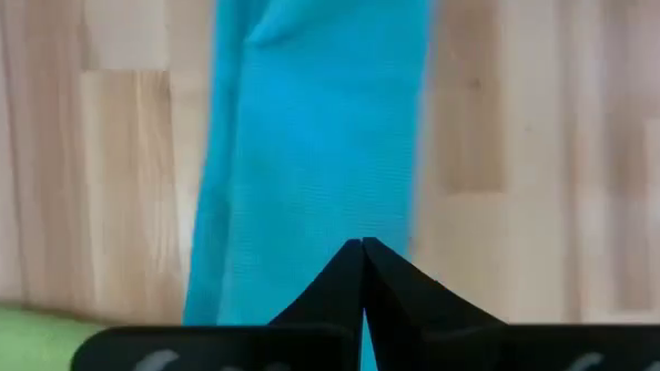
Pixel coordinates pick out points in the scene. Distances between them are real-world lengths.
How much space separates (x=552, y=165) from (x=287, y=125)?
0.468 ft

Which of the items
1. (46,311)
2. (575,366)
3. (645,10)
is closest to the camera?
(575,366)

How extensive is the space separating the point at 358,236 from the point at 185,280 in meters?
0.089

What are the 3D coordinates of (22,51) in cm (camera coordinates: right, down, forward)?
(-14.6, -6.4, 16.9)

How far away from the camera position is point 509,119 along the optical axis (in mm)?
190

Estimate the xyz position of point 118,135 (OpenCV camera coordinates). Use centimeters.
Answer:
(-10.3, -2.4, 17.3)

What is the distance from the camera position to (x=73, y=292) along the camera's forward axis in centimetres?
17.2

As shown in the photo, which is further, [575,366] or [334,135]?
[334,135]

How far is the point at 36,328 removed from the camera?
6.40 inches

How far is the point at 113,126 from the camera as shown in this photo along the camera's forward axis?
0.567 ft

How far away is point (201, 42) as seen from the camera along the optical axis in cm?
17.6

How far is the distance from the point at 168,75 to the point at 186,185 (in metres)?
0.054

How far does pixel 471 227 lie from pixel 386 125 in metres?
0.070

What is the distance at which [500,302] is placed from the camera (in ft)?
0.627

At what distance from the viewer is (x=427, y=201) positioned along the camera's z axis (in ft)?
0.613

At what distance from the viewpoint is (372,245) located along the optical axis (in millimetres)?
99

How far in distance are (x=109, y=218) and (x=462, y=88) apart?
0.621ft

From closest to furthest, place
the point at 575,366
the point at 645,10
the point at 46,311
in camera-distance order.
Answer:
the point at 575,366
the point at 46,311
the point at 645,10

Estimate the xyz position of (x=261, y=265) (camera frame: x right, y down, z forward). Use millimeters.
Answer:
(-35, 40, 179)

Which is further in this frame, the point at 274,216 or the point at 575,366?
the point at 274,216

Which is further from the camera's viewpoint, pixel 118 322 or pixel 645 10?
pixel 645 10

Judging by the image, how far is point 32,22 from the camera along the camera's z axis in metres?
0.169
